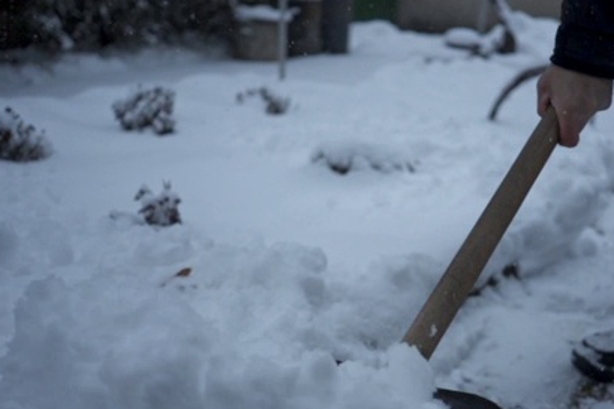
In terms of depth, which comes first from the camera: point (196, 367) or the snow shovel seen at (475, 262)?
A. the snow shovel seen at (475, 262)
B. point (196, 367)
B. point (196, 367)
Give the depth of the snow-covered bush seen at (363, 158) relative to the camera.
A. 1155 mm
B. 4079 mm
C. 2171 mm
C. 2171 mm
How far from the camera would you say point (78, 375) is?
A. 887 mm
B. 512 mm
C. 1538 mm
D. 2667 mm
A. 887 mm
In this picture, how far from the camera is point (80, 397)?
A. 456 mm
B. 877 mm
B. 877 mm
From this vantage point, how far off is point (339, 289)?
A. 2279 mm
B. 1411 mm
B. 1411 mm
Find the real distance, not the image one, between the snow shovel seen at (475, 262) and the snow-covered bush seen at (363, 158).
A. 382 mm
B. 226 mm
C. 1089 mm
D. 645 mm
C. 1089 mm
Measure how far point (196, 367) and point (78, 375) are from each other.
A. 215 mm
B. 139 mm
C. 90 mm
B. 139 mm
